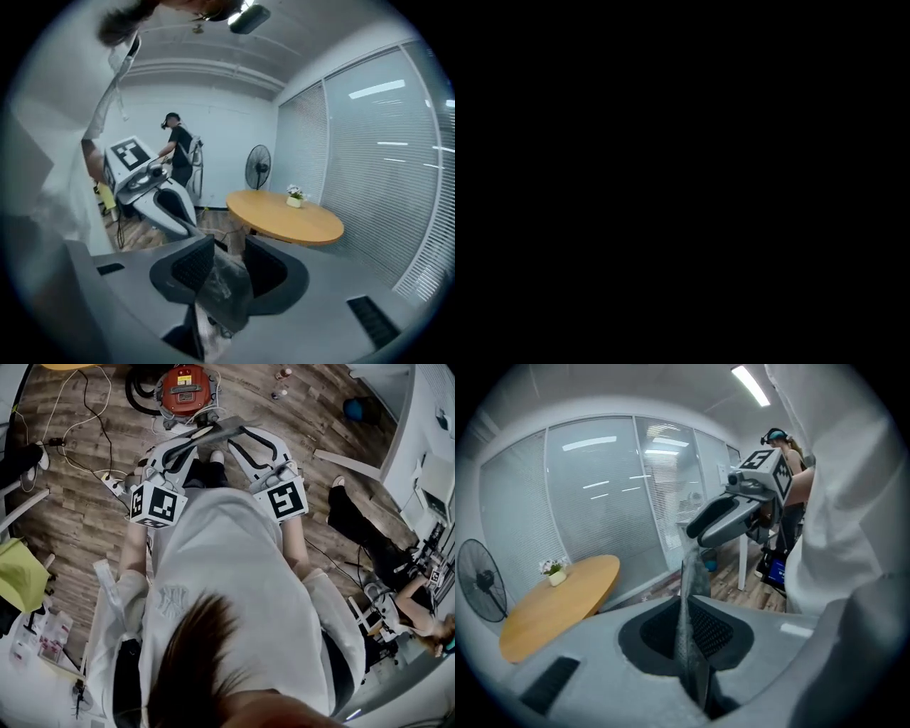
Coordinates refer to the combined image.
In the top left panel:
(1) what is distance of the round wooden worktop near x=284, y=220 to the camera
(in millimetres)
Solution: Maybe 570 mm.
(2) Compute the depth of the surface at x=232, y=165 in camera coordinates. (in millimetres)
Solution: The camera is 2093 mm from the surface at x=232, y=165.
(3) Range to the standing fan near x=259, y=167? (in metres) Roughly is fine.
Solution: It's about 1.79 m away.
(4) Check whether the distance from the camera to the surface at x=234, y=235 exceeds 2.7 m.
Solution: no
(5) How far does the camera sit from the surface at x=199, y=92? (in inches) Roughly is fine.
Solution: I'd estimate 68 in.
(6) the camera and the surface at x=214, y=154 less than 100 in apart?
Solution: yes
